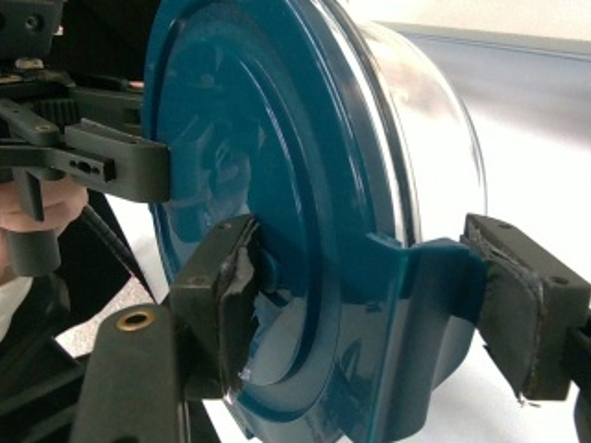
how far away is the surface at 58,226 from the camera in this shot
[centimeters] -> Approximately 24.2 centimeters
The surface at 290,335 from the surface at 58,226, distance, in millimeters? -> Approximately 195 millimeters
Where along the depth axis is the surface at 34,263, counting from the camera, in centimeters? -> Approximately 25.0 centimeters
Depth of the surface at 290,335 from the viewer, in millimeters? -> Approximately 104 millimeters
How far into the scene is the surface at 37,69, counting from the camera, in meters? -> Approximately 0.223 meters
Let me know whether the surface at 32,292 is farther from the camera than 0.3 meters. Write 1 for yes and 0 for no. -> 1
